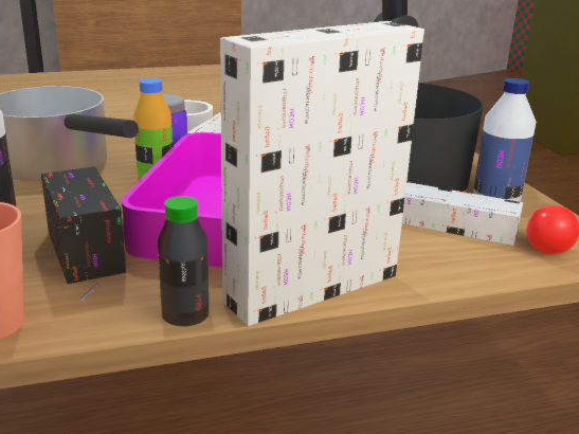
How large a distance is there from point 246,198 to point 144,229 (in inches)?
7.67

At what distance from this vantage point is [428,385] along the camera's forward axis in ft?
5.179

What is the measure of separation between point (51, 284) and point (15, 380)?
0.132 m

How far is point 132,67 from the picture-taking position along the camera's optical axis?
1897 millimetres

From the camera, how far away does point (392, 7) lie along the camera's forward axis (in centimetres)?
115.2

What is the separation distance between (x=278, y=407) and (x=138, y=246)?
842mm

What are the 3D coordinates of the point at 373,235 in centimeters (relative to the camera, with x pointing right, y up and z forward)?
(8.5, -1.9, 69.8)

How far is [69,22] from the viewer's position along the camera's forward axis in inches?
70.78

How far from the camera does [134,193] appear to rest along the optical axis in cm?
78.1

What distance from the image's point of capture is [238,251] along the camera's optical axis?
62.8 centimetres

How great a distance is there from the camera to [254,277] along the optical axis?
2.058 feet

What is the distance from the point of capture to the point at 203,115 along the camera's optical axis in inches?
43.86

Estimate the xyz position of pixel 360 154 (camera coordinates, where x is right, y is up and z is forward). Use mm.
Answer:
(67, 59, 645)

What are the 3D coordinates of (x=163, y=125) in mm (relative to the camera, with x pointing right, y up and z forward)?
(-169, 123, 905)

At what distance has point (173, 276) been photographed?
62.0 cm
